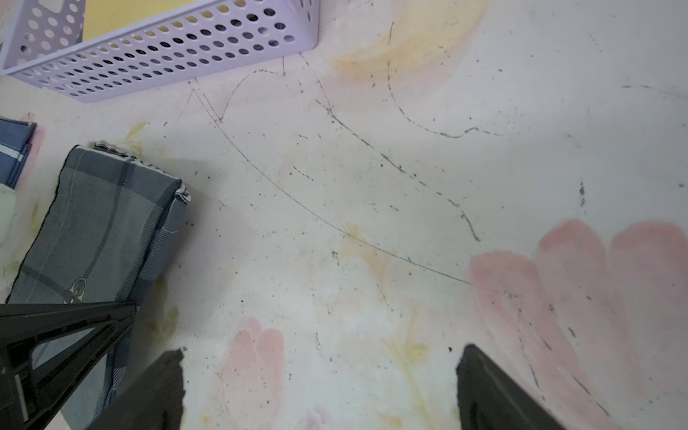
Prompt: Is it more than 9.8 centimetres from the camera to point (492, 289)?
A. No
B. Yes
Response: B

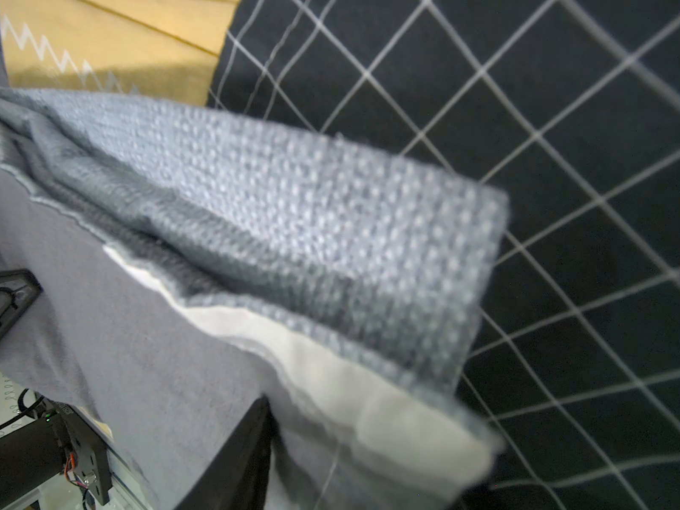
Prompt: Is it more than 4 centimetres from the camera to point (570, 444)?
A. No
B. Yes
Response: B

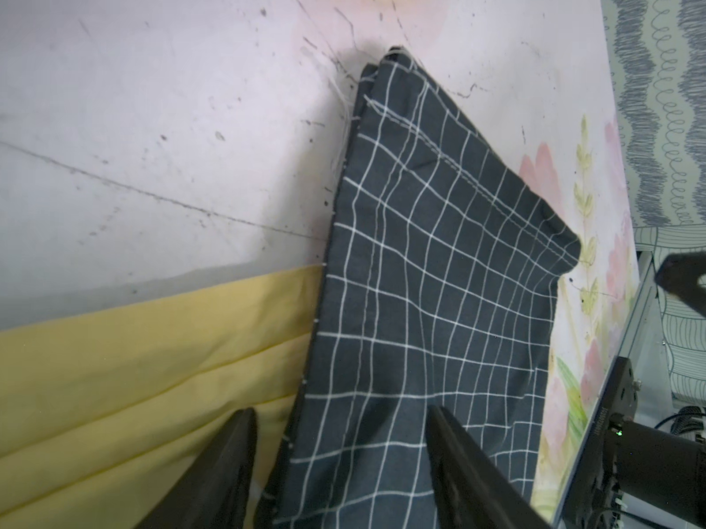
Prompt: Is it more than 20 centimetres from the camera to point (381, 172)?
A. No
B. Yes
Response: A

